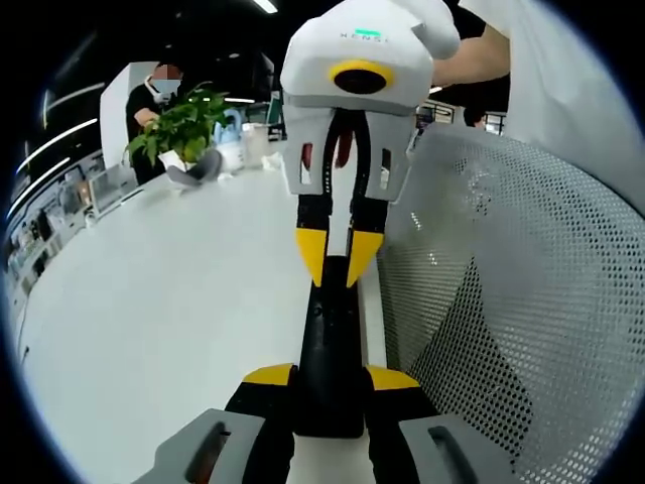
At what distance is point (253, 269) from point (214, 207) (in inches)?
9.07

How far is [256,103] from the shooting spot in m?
4.000

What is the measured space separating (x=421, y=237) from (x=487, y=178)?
0.293 feet

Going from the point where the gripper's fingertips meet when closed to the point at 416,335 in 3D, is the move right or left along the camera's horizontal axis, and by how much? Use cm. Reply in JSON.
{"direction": "right", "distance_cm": 7.1}

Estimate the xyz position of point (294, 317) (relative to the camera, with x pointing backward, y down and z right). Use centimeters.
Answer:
(-16.2, 4.4, -3.2)

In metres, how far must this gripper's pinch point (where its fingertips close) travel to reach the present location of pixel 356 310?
0.038

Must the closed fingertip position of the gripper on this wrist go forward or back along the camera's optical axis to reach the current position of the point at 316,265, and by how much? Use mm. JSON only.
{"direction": "forward", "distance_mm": 30}

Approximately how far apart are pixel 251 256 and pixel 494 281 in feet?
0.764

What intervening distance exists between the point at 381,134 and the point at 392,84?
0.038 meters

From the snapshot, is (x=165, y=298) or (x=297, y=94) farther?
(x=165, y=298)

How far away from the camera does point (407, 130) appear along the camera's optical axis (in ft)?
0.371

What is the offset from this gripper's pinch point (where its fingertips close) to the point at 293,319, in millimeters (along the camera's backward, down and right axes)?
(-36, -5, -30)

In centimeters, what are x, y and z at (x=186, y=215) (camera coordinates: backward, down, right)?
(-32.6, -8.7, -28.1)

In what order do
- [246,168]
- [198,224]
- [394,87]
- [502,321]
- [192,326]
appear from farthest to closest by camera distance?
[246,168] → [198,224] → [192,326] → [502,321] → [394,87]

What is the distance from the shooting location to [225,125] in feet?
1.558

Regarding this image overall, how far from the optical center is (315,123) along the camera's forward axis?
11.2 centimetres

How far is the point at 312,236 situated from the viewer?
14.3 centimetres

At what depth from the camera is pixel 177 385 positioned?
103 millimetres

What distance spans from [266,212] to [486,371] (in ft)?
1.101

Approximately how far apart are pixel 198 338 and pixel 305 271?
118 millimetres

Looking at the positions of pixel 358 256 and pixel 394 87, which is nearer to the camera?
pixel 394 87

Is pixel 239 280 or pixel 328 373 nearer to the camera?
pixel 328 373

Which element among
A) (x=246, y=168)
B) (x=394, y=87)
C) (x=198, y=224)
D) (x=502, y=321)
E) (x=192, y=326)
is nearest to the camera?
(x=394, y=87)

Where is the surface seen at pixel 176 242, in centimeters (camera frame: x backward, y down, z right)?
(-25.2, -2.8, -23.5)

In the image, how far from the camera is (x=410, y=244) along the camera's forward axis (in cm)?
21.2

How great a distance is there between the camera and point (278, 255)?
225mm

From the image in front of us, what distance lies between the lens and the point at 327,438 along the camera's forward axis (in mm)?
90
